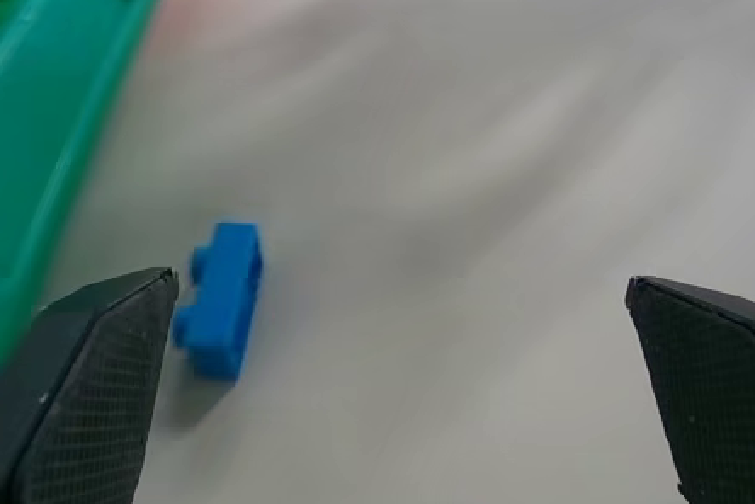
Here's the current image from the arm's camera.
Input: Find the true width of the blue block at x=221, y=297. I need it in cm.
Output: Roughly 1.5 cm.
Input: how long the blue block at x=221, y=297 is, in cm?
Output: Roughly 3.7 cm.
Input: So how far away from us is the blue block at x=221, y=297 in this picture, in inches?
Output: Roughly 5.7 in.
